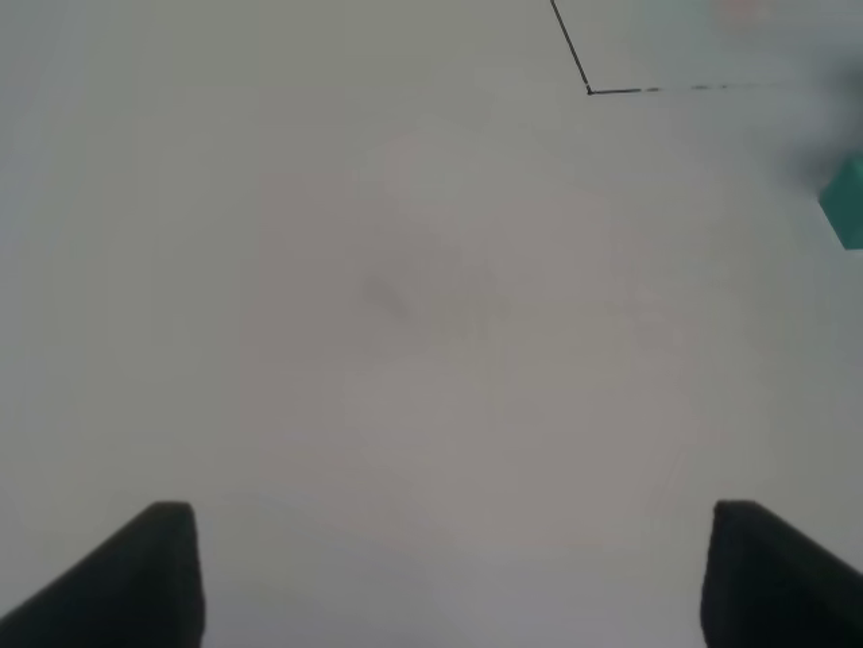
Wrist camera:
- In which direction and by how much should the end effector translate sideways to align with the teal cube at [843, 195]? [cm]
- Approximately 22.6 centimeters to the right.
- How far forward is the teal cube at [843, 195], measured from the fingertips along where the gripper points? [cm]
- 35.3 centimeters along the approach axis.
